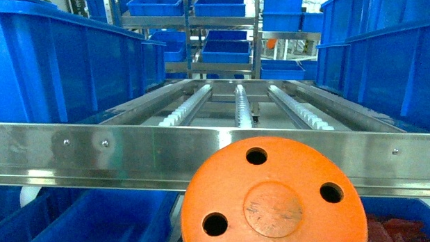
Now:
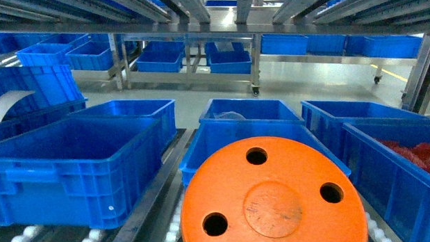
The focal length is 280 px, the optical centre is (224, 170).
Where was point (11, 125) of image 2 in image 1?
[43, 200]
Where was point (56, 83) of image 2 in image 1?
hidden
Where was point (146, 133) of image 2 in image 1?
[159, 214]
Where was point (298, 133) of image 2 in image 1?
hidden
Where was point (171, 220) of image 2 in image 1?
out of view
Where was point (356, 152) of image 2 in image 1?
hidden
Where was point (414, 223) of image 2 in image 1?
out of view
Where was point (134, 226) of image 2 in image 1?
out of view
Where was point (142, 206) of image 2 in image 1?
out of view
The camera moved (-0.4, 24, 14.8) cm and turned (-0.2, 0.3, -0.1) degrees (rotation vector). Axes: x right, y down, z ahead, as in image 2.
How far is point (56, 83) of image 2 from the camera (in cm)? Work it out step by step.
Match in image 1: hidden, so can't triangulate
Depth by eye ≈ 115.3 cm
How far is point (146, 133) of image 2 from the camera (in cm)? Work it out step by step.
Match in image 1: (159, 214)
Lens distortion: small
With the camera's turn undone = (159, 214) rotated by (0.2, -0.3, 0.1) degrees = (157, 213)
Shift in y = 213 − 133 = 80 px
Pixels from centre = 213 − 170 = 43 px
Depth = (focal length × move down − pixels from centre × move ahead) / shift = (280 × 24 − 43 × 14.8) / 80 = (6720 − 636.4) / 80 = 6083.6 / 80 = 76.0 cm
